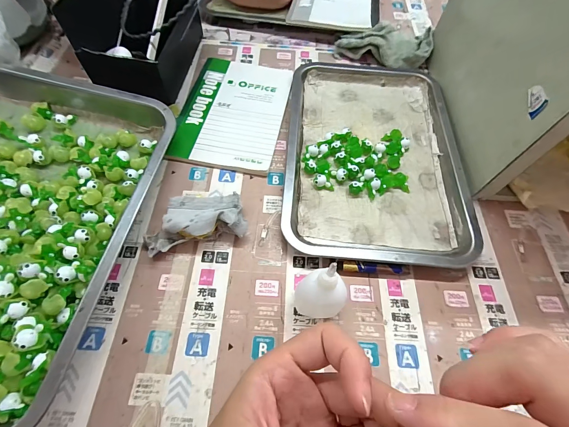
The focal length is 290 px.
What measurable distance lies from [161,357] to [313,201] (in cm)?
21.9

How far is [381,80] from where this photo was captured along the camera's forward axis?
455 millimetres

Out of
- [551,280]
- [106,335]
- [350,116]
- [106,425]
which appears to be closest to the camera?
[106,425]

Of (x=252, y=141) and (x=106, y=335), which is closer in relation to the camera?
(x=106, y=335)

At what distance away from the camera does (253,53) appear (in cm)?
49.0

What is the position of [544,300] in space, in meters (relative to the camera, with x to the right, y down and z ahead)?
(0.268, 0.090, 0.303)

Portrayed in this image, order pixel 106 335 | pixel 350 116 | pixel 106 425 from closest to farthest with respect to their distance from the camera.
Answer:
1. pixel 106 425
2. pixel 106 335
3. pixel 350 116

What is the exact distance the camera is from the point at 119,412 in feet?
0.791

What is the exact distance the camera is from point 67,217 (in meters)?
0.302

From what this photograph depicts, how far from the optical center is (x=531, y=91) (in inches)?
11.01

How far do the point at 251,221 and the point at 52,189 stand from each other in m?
0.215

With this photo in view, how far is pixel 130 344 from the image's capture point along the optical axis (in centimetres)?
26.6

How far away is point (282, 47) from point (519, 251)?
458 millimetres

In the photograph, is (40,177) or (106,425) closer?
(106,425)

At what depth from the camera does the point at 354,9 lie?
0.524 metres

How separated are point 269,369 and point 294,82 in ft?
1.276

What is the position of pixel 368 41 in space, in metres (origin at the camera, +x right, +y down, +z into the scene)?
(0.132, -0.269, 0.460)

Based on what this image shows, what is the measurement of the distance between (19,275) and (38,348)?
6.3 cm

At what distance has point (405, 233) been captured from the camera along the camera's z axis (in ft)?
1.081

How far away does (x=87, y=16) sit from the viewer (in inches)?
14.72

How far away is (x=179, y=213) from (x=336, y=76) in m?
0.325

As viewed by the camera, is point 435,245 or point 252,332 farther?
point 435,245

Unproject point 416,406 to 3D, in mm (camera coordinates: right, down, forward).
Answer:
(50, 73, 111)
